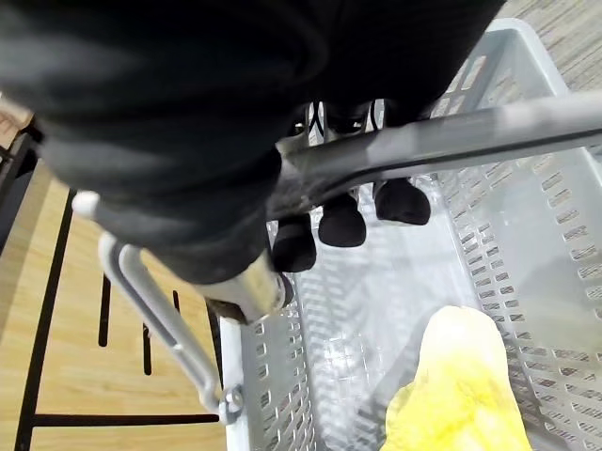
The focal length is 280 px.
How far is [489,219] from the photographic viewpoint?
0.277 metres

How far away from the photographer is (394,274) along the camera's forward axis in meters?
0.340

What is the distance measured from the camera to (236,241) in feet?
0.217

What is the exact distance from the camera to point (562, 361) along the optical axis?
21.4 centimetres

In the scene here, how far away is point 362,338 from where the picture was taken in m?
0.328

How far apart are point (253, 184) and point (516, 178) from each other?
0.259 m

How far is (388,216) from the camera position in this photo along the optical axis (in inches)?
4.27

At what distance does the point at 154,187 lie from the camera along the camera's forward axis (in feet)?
0.167

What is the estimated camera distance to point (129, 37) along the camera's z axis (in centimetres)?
3.6

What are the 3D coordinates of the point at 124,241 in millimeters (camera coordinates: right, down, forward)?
(-37, 1, 62)

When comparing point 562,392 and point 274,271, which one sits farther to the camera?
point 562,392

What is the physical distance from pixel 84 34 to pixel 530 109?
0.093 metres

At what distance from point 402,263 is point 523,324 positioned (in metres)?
0.125

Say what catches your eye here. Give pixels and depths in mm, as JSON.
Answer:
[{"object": "handle", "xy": [470, 129], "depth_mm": 72}, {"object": "basket", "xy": [541, 282], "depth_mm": 222}]

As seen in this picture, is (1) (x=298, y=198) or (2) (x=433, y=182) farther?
(2) (x=433, y=182)

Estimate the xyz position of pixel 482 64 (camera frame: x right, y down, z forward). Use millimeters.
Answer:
(151, -139, 227)

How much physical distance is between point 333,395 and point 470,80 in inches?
13.18

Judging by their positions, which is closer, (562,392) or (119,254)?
(119,254)
